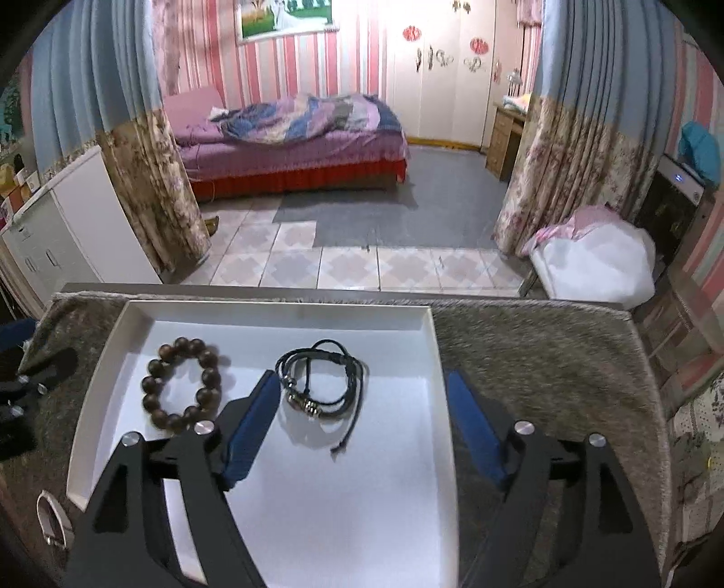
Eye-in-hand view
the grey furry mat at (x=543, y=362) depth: 23.4 cm
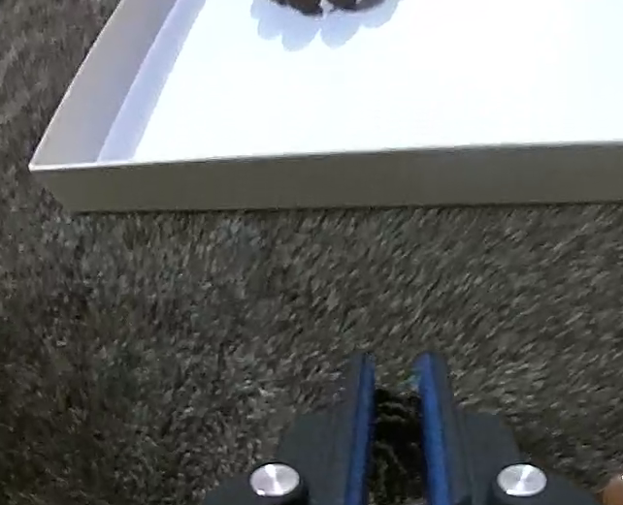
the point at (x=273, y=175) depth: 20.2 cm
